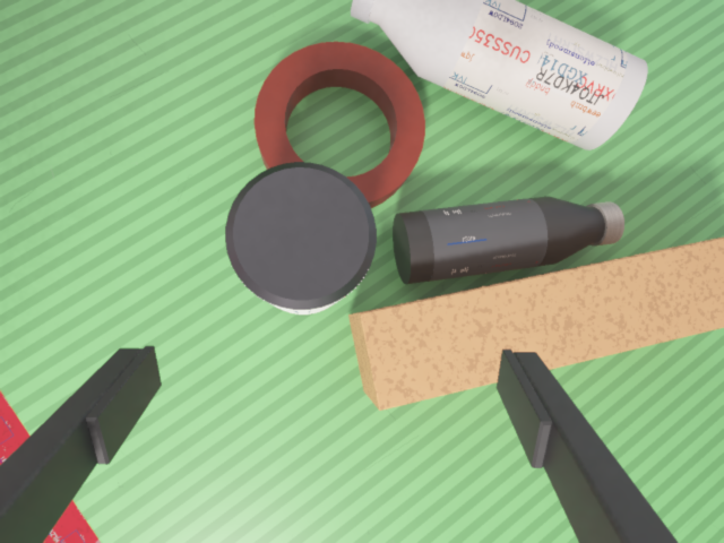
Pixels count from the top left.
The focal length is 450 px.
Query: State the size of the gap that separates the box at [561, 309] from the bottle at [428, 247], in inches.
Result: 0.2
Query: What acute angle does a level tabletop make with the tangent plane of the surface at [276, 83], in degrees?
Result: 0
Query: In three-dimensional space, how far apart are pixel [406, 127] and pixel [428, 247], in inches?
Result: 3.6
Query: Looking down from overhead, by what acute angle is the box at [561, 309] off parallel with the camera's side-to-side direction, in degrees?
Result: 12
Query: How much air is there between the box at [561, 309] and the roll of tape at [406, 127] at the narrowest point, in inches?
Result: 2.7
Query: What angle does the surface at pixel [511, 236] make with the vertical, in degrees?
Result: 80
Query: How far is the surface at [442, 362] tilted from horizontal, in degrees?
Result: 0
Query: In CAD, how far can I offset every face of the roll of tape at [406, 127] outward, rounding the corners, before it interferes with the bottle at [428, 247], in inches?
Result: 0.6
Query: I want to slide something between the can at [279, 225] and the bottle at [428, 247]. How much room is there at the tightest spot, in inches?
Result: 1.2
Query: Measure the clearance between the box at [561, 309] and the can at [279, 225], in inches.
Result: 0.5
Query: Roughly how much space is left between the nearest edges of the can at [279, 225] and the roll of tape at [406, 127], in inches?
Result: 0.3
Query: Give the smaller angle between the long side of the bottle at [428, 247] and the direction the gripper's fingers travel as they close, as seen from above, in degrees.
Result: 9
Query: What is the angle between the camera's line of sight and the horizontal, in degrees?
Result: 81
